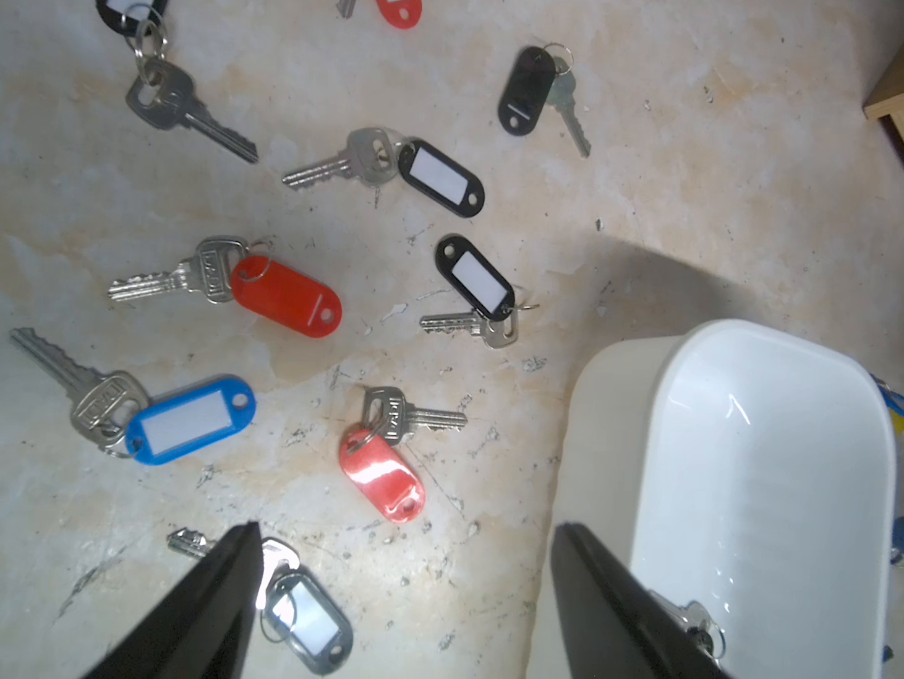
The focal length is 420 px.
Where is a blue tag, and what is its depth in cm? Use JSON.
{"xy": [193, 419], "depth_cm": 16.6}
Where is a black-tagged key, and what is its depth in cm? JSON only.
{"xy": [428, 169], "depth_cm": 20.3}
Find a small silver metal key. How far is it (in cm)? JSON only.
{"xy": [172, 108], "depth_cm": 17.0}
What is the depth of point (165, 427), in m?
0.16
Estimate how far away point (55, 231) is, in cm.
15.7
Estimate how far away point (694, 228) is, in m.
0.26
